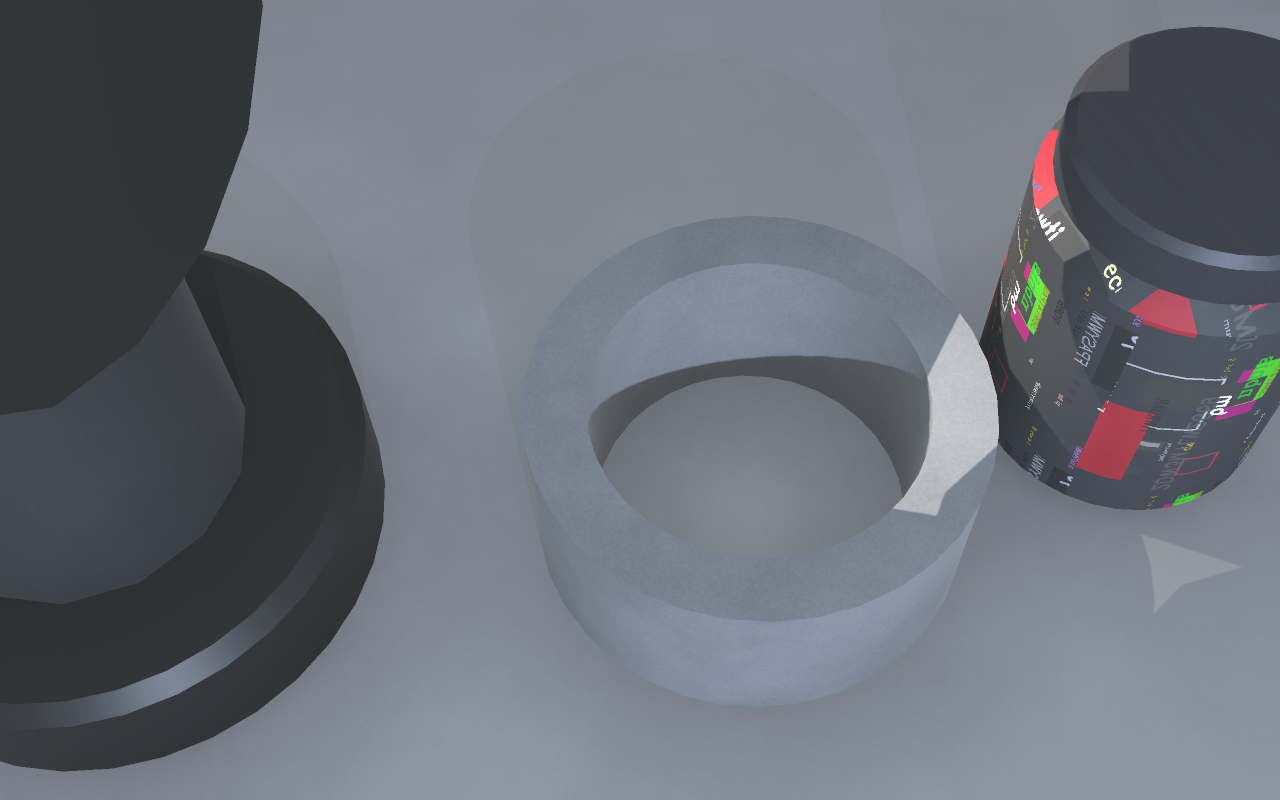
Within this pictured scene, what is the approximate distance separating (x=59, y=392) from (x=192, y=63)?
2.21 inches

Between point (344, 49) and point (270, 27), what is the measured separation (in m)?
0.026

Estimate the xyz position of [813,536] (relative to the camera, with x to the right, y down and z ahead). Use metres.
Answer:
(0.042, 0.033, 0.361)

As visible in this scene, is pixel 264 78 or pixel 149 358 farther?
pixel 264 78

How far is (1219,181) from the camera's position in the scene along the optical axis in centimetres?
29.0

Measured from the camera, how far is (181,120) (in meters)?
0.239

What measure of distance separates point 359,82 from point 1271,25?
27.6cm

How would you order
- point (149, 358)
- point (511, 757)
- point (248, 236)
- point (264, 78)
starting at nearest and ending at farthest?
point (149, 358) < point (511, 757) < point (248, 236) < point (264, 78)

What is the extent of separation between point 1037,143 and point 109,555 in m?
0.275

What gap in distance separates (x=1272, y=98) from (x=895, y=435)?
11.4cm

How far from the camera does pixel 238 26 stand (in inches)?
9.70

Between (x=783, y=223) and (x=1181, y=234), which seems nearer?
(x=1181, y=234)

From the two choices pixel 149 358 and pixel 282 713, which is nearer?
pixel 149 358

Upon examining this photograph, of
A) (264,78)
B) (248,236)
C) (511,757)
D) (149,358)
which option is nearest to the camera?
(149,358)

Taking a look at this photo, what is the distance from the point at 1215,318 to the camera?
294mm

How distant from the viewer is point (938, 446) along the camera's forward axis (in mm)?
318

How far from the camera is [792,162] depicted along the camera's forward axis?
1.393 ft

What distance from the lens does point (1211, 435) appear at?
32.8 centimetres

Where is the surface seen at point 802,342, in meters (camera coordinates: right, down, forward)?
(0.040, -0.014, 0.369)

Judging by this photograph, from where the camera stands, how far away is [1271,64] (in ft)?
1.004

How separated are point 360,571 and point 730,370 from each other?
0.351ft

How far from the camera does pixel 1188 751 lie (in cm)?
33.1

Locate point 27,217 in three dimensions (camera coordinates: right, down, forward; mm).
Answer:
(-87, -26, 210)
